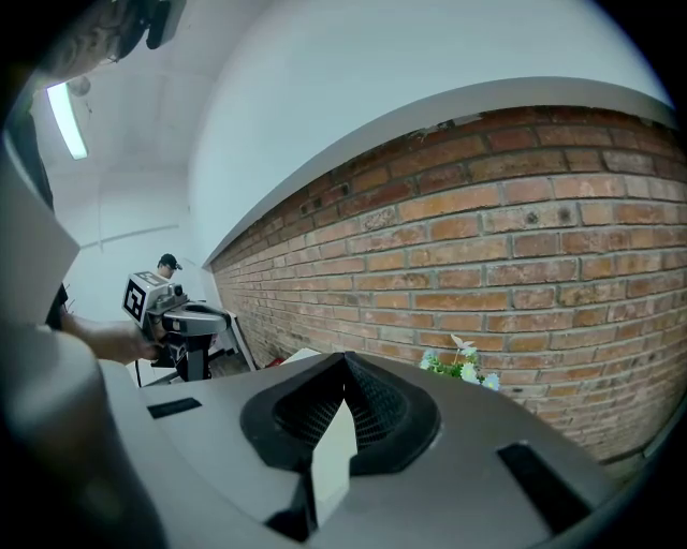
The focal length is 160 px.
The point at <338, 233>: less than 900 mm from camera?
yep
Depth estimate for the point at <463, 186>, please. Report lengths in millimeters. Digits only.
287
Checking: how far is the point at <430, 353> from my camera right now, in millimeters? Digits only.
362
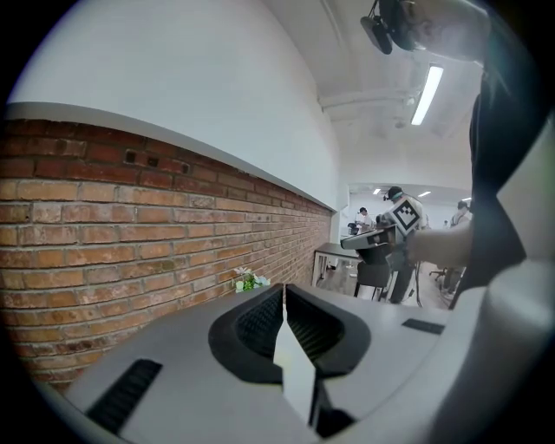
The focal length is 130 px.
The point at <378, 122>: less than 1000 mm from camera?
nope
Depth estimate for the point at <236, 240>, please. Report lengths in millimeters. Digits only.
657
Checking: how far is the point at <345, 131> from my camera right now, in millimeters? Digits only.
2353
